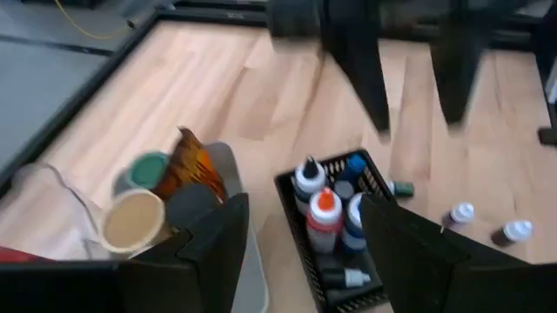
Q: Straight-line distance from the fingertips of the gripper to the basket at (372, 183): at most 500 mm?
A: Yes.
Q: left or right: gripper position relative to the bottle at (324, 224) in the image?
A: left
